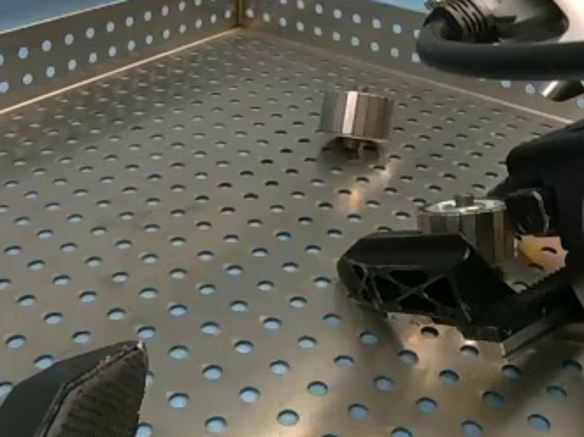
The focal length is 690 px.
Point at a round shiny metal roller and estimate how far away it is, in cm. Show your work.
Pixel: (472, 216)
Edge pixels: (434, 204), (514, 240)
Size in pixels = sqrt((514 - 434)**2 + (240 - 204)**2) = 88 px
True size ~ 3.1 cm
Distance from the camera = focal length * true size / size in pixels = 690 * 3.1 / 88 = 24.3 cm
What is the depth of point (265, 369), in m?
0.23
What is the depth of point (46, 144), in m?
0.34
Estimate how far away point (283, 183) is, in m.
0.32
